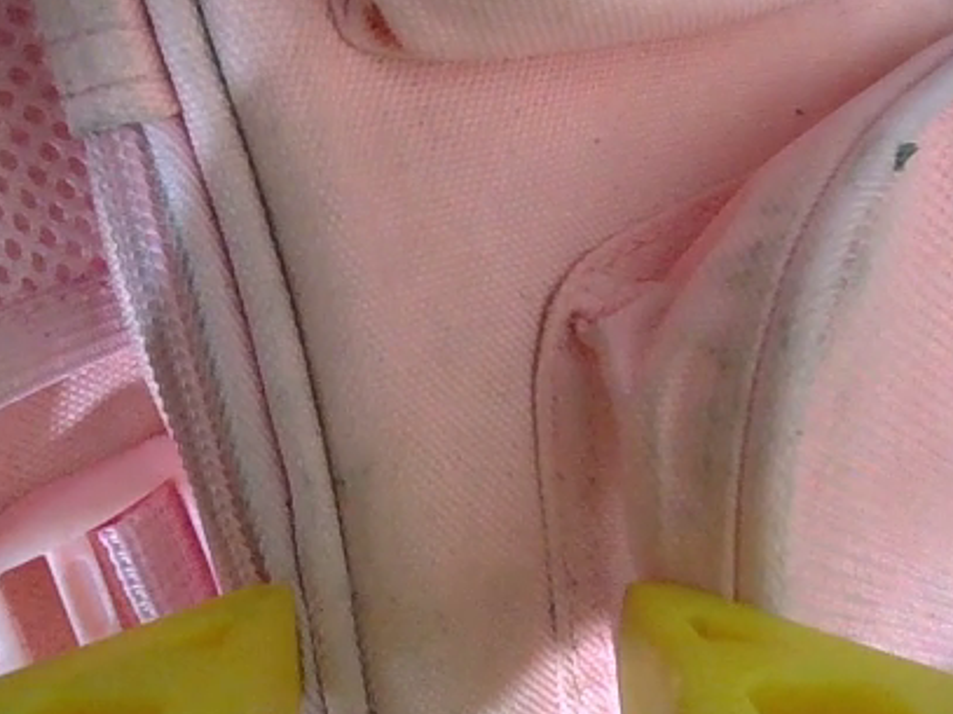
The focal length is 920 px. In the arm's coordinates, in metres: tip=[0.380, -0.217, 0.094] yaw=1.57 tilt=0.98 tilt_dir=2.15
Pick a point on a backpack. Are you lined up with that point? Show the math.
Backpack: pixel (457, 183)
Spot straight below the gripper: (437, 619)
Error right in the image: about 0.000 m
Error up in the image: about 0.045 m
Image right, in the arm's axes = (cos(yaw), sin(yaw)) = (cos(1.57), sin(1.57)) = (0.001, 1.000)
Image up, in the arm's axes = (-sin(yaw), cos(yaw)) = (-1.000, 0.001)
Move = error right * image right + error up * image up = 0.000 * (0.001, 1.000) + 0.045 * (-1.000, 0.001) = (-0.045, 0.000) m
New position = tip + move = (0.380, -0.217) + (-0.045, 0.000) = (0.335, -0.217) m
Length of the move = sqrt((-0.045)^2 + 0.000^2) = 0.045 m
Lined up (within 0.02 m)? 0.045 >= 0.02, so no
